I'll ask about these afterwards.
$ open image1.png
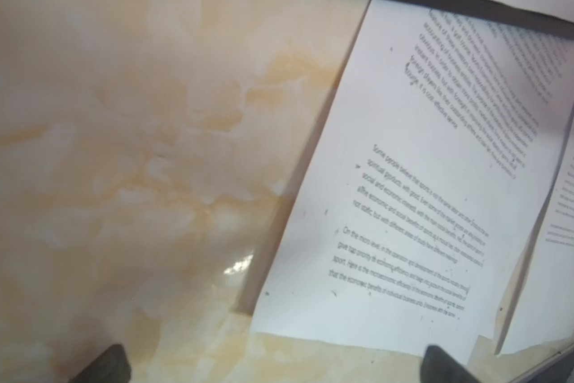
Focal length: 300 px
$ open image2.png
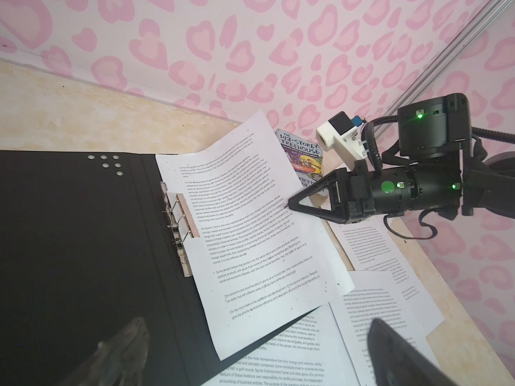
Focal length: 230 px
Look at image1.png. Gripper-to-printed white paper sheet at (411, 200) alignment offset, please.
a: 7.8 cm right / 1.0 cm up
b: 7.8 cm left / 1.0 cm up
a: 7.8 cm right / 1.0 cm up
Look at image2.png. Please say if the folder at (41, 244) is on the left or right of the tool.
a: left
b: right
a: left
